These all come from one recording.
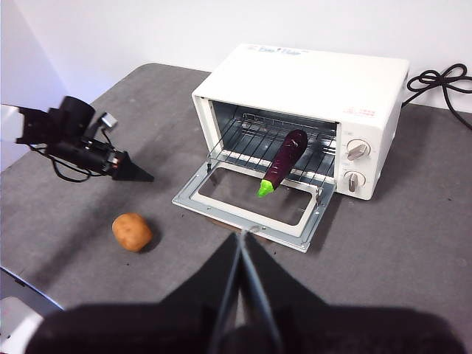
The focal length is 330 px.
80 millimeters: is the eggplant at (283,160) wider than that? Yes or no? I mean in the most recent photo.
no
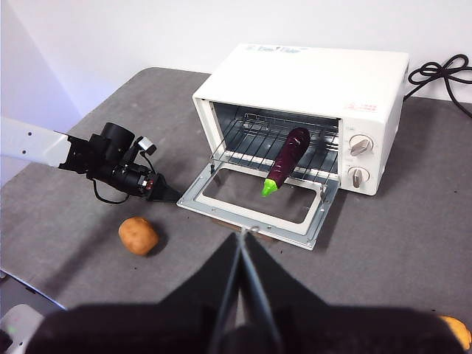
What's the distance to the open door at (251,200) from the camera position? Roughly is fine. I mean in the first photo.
702 millimeters from the camera.
